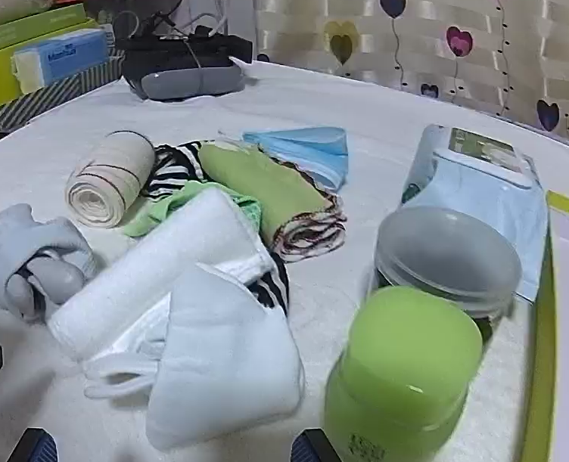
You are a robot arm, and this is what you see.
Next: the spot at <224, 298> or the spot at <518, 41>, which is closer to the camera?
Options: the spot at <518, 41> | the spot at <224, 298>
the spot at <224, 298>

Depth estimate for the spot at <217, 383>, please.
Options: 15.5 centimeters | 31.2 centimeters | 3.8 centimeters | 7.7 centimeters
15.5 centimeters

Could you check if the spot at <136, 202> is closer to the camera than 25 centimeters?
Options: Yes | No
No

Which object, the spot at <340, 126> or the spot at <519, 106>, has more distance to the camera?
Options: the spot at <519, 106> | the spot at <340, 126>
the spot at <519, 106>

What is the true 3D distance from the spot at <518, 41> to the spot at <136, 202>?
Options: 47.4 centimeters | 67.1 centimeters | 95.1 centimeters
67.1 centimeters

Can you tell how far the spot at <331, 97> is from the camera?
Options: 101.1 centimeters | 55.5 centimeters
55.5 centimeters

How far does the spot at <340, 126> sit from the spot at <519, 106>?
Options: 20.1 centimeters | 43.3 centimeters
43.3 centimeters

